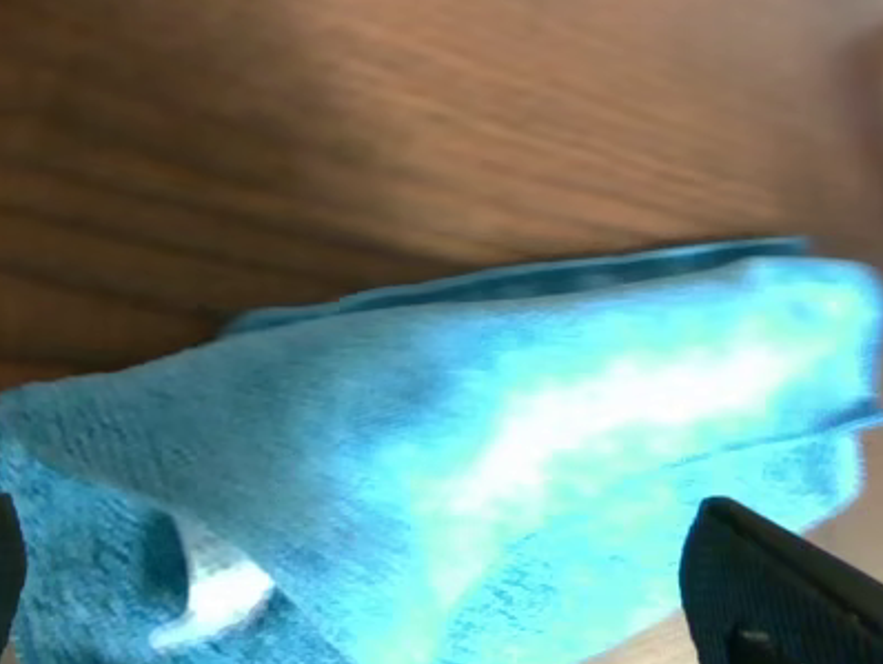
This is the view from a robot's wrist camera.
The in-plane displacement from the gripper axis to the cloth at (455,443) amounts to 2 cm to the right and 3 cm down.
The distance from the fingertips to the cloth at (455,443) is 6 cm.
